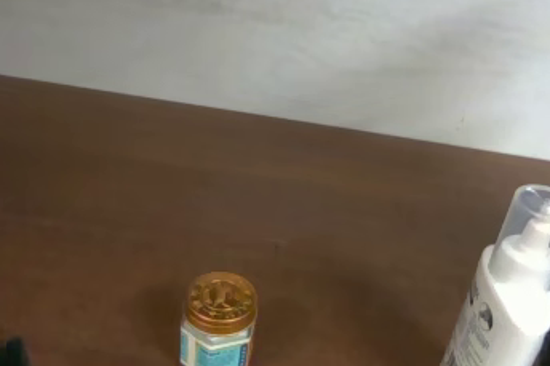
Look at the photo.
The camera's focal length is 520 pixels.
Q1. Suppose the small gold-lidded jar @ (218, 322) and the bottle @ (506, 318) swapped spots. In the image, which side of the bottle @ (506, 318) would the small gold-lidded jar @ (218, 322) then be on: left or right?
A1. right

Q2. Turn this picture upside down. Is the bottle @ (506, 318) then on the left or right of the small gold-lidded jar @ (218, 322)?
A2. left

